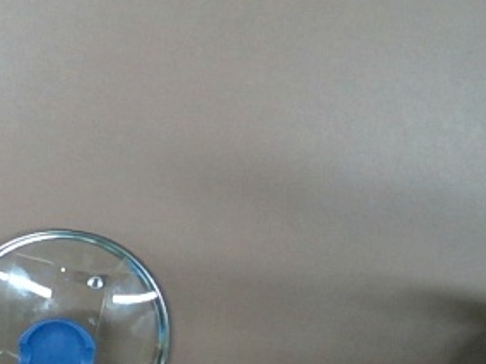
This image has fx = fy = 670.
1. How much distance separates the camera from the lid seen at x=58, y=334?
46.2 centimetres
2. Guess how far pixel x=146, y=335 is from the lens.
52.5 centimetres
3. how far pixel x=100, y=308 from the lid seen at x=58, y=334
5.6 centimetres
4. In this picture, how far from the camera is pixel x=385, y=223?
55.8 centimetres
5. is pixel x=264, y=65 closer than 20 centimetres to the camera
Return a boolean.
False
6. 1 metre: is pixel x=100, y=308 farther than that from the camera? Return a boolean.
False
